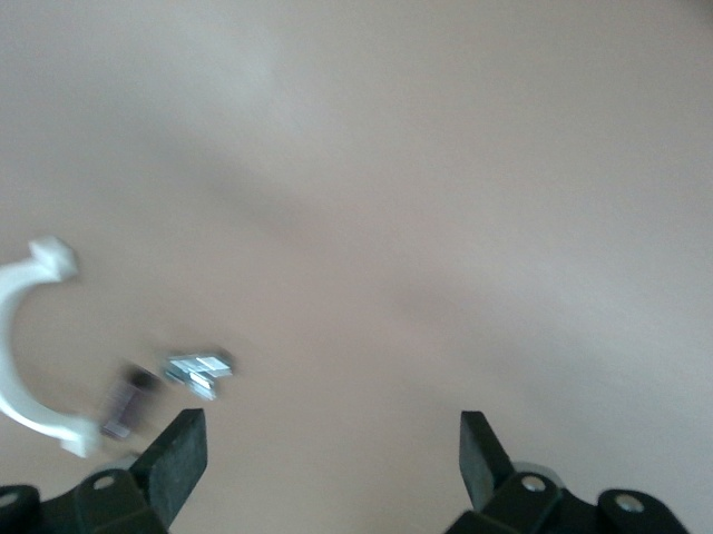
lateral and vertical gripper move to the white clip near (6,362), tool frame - left: 34 cm, then down: 5 cm
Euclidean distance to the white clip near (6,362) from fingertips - 42 cm
